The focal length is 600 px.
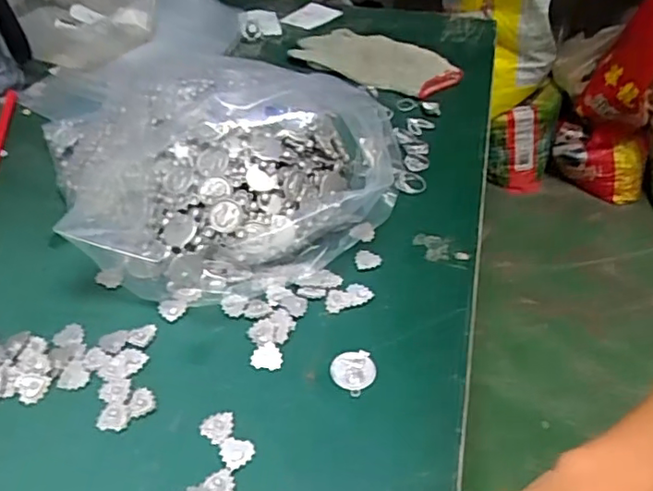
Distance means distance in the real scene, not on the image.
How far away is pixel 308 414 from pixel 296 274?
115 mm

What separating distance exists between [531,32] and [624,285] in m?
0.682

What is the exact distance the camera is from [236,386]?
0.385 meters

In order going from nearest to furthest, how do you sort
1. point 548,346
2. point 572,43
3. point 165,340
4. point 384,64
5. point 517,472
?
point 165,340, point 384,64, point 517,472, point 548,346, point 572,43

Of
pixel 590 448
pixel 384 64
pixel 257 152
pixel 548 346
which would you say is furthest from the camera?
pixel 548 346

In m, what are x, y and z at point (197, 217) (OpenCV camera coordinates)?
(-0.096, -0.020, 0.445)

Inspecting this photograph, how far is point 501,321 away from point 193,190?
3.610ft

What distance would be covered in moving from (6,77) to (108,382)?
44.2cm

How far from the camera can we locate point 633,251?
5.322 feet

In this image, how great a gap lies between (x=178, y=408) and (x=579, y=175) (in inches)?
64.98

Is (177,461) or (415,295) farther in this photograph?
(415,295)

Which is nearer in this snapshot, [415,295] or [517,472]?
[415,295]

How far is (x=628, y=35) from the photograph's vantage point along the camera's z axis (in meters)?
1.529

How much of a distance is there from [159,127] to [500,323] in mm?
1087

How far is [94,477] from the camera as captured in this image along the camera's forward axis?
341 mm

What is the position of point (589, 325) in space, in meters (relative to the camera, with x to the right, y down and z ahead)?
(0.629, 0.193, 1.419)

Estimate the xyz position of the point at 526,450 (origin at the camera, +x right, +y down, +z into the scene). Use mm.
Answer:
(388, 400, 1149)

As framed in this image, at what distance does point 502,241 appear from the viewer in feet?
5.313

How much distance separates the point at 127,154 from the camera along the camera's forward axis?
0.514 m

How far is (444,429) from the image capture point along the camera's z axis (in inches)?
14.57

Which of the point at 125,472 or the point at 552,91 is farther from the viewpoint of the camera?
the point at 552,91

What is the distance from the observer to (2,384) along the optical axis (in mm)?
380

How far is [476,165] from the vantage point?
57.2 cm
